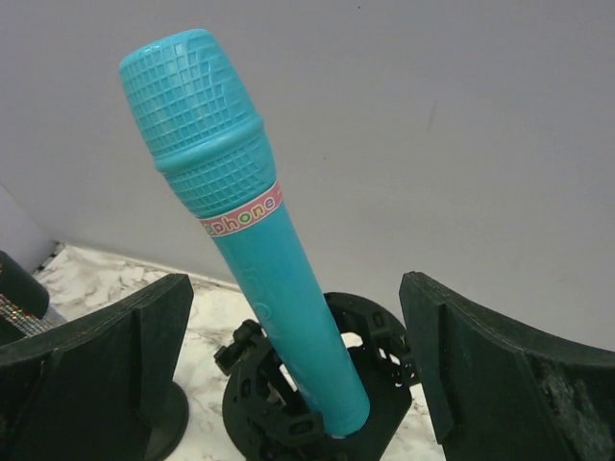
Q: Quick one: depth of the spot at (x=408, y=392)? (Unit: millimetres) Reply in plain English.
A: The depth is 203 mm.
Q: Point to the teal microphone. If something is missing from the image, reply "missing".
A: (x=258, y=258)
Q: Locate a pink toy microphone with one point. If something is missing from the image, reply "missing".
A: missing
Q: how far the spot at (x=282, y=353) from the spot at (x=282, y=22)
(Unit: millimetres) Reply in plain English.
A: approx 237 mm
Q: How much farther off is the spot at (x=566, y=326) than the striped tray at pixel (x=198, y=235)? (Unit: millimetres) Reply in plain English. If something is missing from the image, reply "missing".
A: missing
